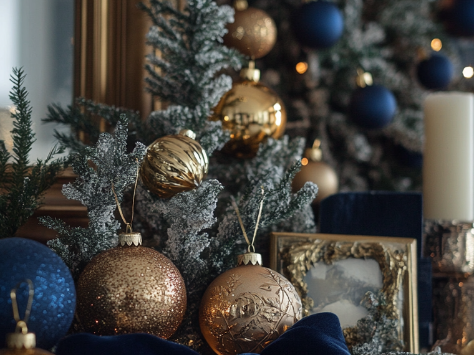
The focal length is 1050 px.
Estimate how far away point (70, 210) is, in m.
0.918
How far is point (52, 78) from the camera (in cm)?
93.8
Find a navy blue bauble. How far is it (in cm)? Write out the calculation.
Location: (45, 284)
Endpoints: (2, 239), (53, 345)
Span in the image = √((53 - 2)² + (345 - 239)²) = 118 px
Physical span ≈ 7.7 cm
Distance = focal length · physical span / span in the image = 1050 · 7.7 / 118 = 68.5 cm
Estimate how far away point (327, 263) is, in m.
0.867
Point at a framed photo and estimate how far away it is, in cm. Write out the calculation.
Location: (352, 280)
Endpoints: (272, 233), (418, 329)
Span in the image = √((418 - 272)² + (329 - 233)²) = 175 px
Physical span ≈ 14.3 cm
Distance = focal length · physical span / span in the image = 1050 · 14.3 / 175 = 85.8 cm
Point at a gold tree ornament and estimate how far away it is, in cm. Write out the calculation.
Location: (131, 288)
Endpoints: (113, 188), (158, 337)
Span in the image = √((158 - 113)² + (337 - 188)²) = 156 px
Physical span ≈ 11.3 cm
Distance = focal length · physical span / span in the image = 1050 · 11.3 / 156 = 76.1 cm
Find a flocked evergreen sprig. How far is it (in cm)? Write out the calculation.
Location: (96, 197)
Endpoints: (69, 267), (125, 116)
Span in the image = √((125 - 69)² + (267 - 116)²) = 161 px
Physical span ≈ 12.1 cm
Distance = focal length · physical span / span in the image = 1050 · 12.1 / 161 = 78.9 cm
